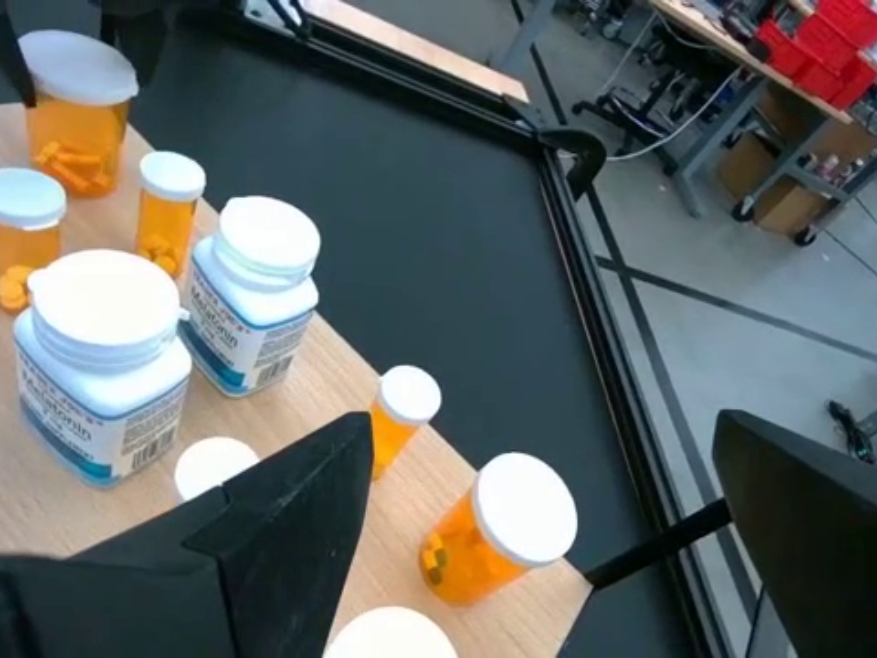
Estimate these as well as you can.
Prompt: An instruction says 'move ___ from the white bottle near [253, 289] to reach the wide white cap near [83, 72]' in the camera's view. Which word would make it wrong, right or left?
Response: Right.

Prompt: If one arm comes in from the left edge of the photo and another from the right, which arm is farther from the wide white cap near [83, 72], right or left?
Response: Right.

